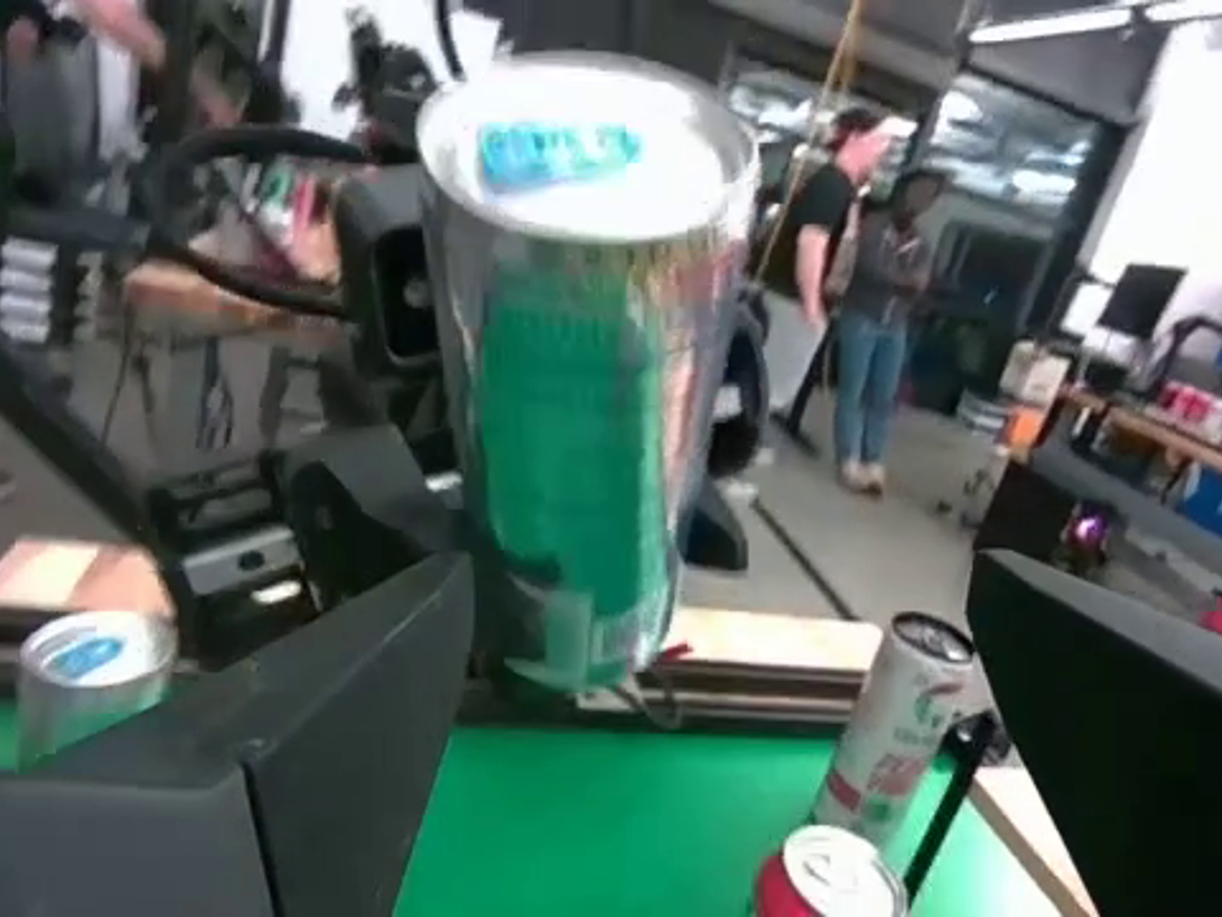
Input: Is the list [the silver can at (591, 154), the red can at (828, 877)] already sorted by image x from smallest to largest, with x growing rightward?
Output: yes
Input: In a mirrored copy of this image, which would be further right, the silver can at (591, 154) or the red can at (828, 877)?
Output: the silver can
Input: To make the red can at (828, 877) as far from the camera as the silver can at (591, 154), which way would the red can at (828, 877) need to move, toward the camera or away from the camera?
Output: toward the camera
